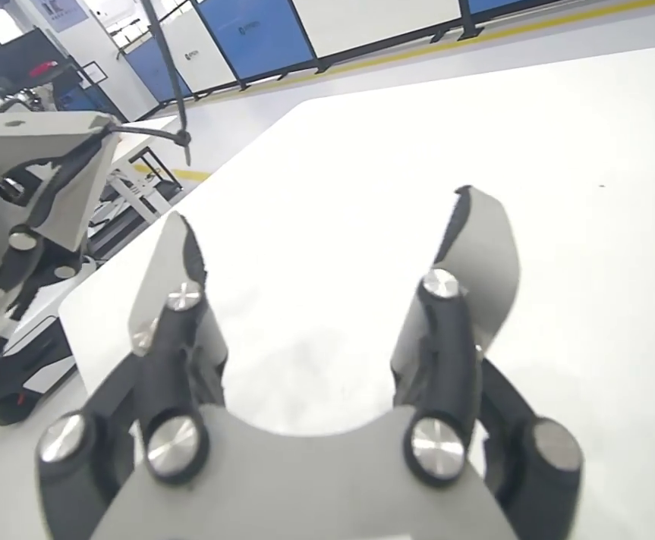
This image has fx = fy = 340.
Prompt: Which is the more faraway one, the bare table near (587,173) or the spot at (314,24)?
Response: It would be the spot at (314,24).

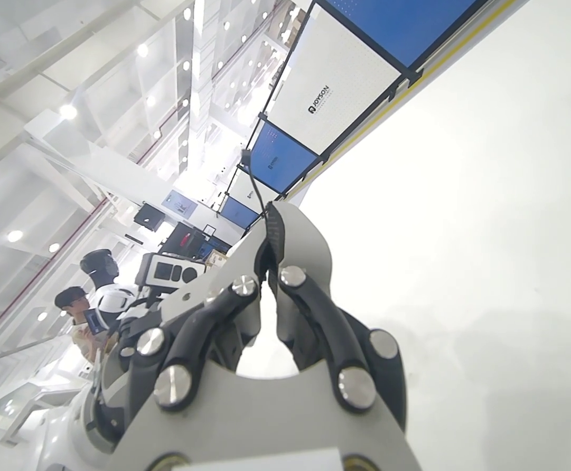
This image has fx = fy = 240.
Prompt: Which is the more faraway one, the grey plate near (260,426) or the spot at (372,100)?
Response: It would be the spot at (372,100).

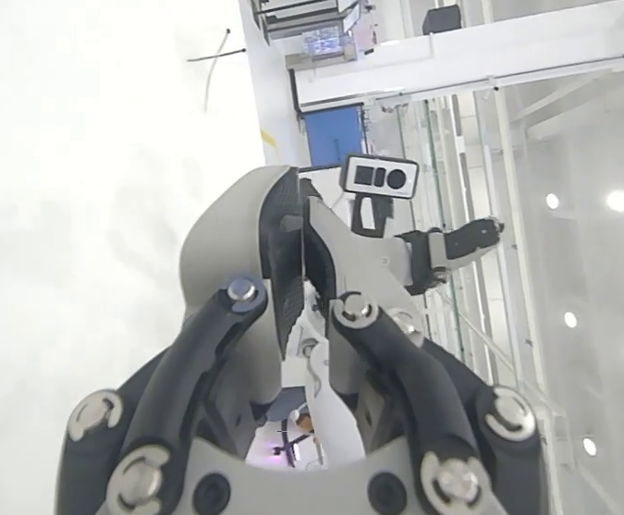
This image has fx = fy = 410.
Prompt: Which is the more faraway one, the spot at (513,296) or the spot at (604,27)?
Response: It would be the spot at (513,296).

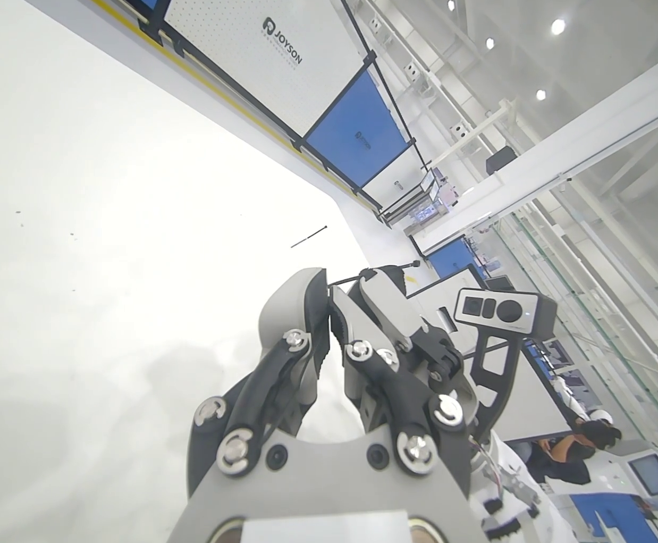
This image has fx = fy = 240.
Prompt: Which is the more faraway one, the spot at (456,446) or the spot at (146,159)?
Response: It would be the spot at (146,159).

